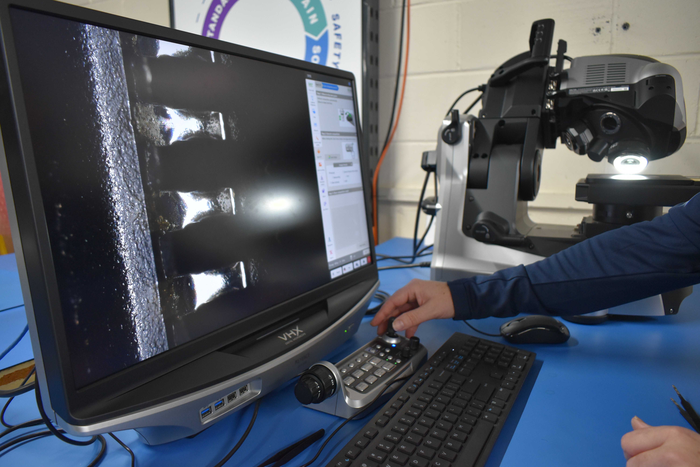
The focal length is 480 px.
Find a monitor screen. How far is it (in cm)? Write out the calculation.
Location: (181, 184)
Edges: (24, 103), (366, 265)
Size in the image = √((366 - 24)² + (265 - 103)²) = 378 px
Physical size ≈ 44.2 cm
Depth = focal length × physical size / size in the image = 480 × 44.2 / 378 = 56.1 cm
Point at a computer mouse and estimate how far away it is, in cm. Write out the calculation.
Location: (535, 330)
Edges: (500, 330), (568, 332)
Size in the image = √((568 - 500)² + (332 - 330)²) = 68 px
Physical size ≈ 11.5 cm
Depth = focal length × physical size / size in the image = 480 × 11.5 / 68 = 81.2 cm
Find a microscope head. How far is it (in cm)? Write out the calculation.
Location: (620, 109)
Edges: (553, 96), (684, 122)
Size in the image = √((684 - 553)² + (122 - 96)²) = 134 px
Physical size ≈ 25.8 cm
Depth = focal length × physical size / size in the image = 480 × 25.8 / 134 = 92.4 cm
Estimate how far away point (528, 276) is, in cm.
81.4
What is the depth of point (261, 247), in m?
0.66
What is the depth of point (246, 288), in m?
0.64
